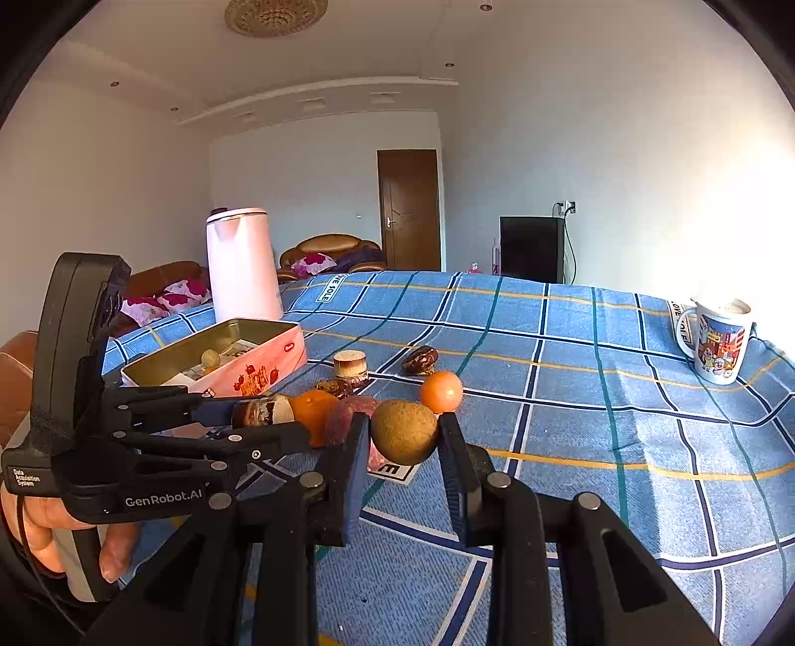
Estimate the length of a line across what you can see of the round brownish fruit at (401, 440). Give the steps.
True span ~ 2.4 cm
Opposite edges: (397, 463), (409, 401)
Apparent span = sqrt((409 - 397)**2 + (463 - 401)**2) = 63 px
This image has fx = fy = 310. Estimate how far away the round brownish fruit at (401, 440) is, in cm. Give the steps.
Distance = focal length * true span / apparent span = 310 * 2.4 / 63 = 11.8 cm
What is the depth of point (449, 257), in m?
4.330
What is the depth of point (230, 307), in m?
0.480
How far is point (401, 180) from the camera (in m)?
4.048
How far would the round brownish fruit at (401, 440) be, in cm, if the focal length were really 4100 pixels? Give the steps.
Distance = focal length * true span / apparent span = 4100 * 2.4 / 63 = 156.2 cm
